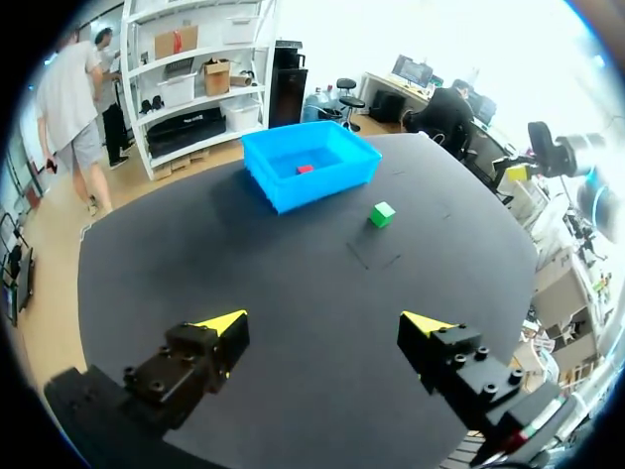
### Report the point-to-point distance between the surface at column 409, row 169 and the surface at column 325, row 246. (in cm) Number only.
36.4

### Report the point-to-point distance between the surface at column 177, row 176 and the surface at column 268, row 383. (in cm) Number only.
170.5

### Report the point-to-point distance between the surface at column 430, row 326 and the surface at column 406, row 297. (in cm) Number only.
23.1

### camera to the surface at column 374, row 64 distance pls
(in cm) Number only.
194.8

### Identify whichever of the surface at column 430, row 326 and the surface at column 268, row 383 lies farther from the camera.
surface at column 268, row 383

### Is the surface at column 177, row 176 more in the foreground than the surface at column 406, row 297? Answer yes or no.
No

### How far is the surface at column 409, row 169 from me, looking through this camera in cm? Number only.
50.3

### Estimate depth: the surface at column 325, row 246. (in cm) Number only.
31.4

